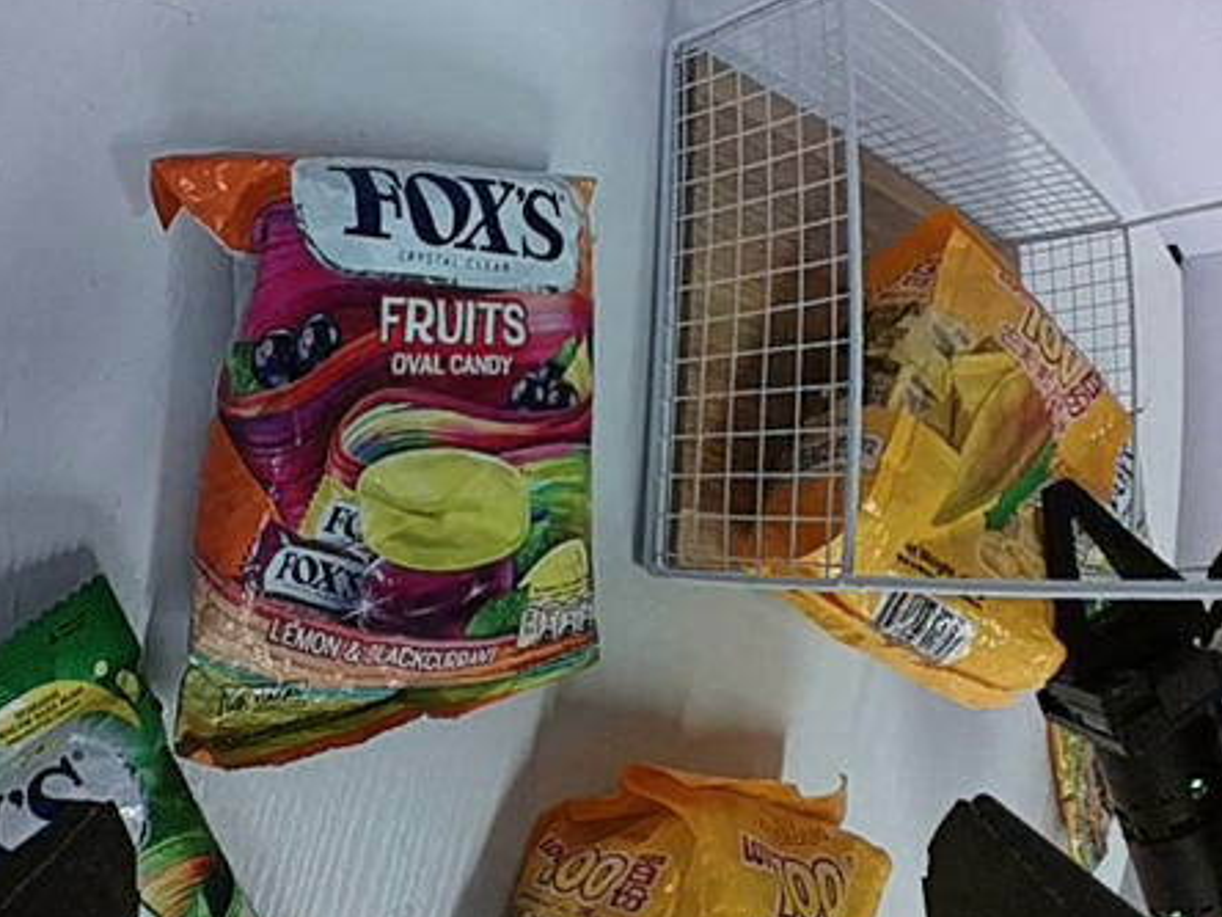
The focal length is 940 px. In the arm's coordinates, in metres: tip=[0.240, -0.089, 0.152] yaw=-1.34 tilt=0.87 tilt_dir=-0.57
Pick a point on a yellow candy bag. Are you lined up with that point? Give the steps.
Yellow candy bag: at (692, 910)
Going straight down, the gripper lands at: (147, 668)
Gap right in the image ≈ 0.127 m
Gap up in the image ≈ -0.074 m
Image right, in the arm's axes = (cos(yaw), sin(yaw)) = (cos(-1.34), sin(-1.34)) = (0.229, -0.973)
Image up, in the arm's axes = (-sin(yaw), cos(yaw)) = (0.973, 0.229)
Move = gap right × image right + gap up × image up = 0.127 × (0.229, -0.973) + (-0.074) × (0.973, 0.229) = (-0.043, -0.141) m
New position = tip + move = (0.240, -0.089) + (-0.043, -0.141) = (0.197, -0.230) m
Length of the move = √((-0.043)² + (-0.141)²) = 0.147 m
Lined up (within 0.02 m)? 0.147 ≥ 0.02, so no
